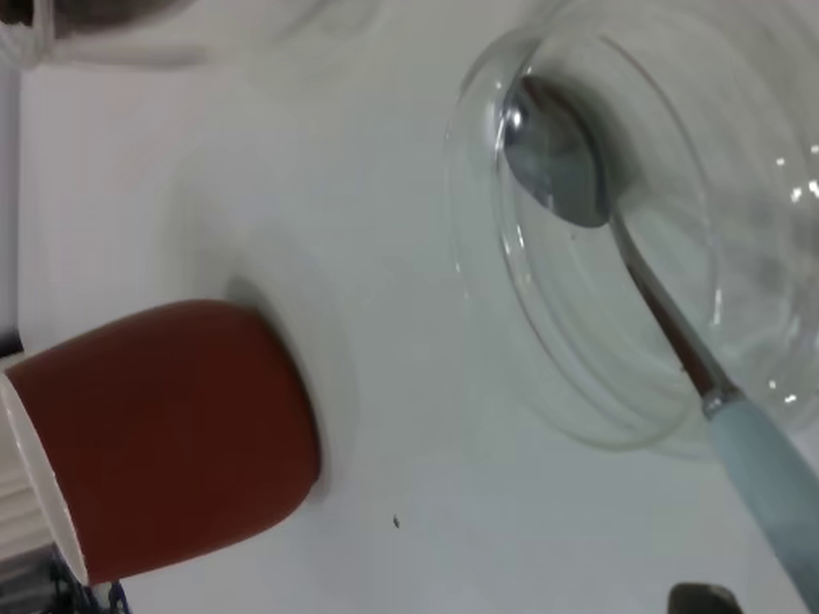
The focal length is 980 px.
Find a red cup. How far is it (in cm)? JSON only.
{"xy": [169, 431], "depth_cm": 33.1}
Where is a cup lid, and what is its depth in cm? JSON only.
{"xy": [672, 230], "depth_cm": 18.5}
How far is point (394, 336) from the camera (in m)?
0.292
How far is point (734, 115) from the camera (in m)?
0.165
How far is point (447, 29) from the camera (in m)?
0.222
